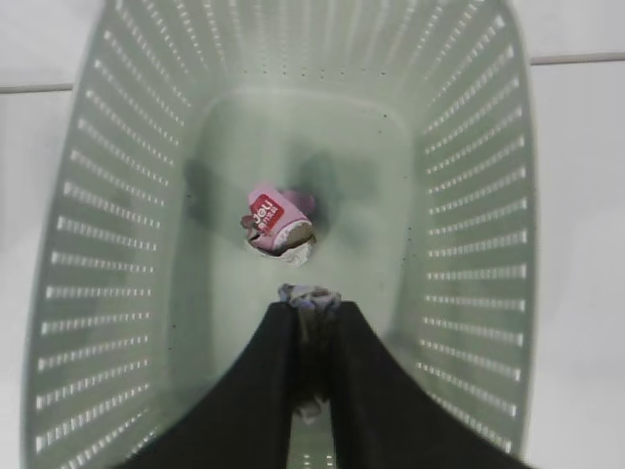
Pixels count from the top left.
Q: Estimate how far from the lens the point at [495, 191] is.
A: I'd say 0.187 metres.
Q: how far is it the point at [78, 288] to the point at [559, 238]
A: That's roughly 0.225 metres.
Q: Estimate the true distance between the point at [204, 352] and the point at [27, 109].
A: My estimate is 0.154 metres.
